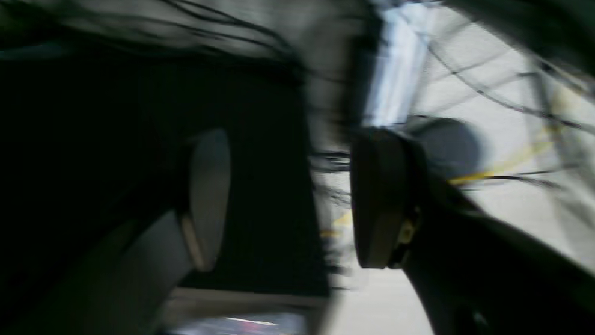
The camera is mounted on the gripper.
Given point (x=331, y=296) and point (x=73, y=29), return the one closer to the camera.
point (x=331, y=296)

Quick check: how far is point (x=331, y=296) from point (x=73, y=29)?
~24.5 in

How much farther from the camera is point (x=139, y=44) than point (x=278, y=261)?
~12.9 in

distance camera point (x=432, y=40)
~23.6 in

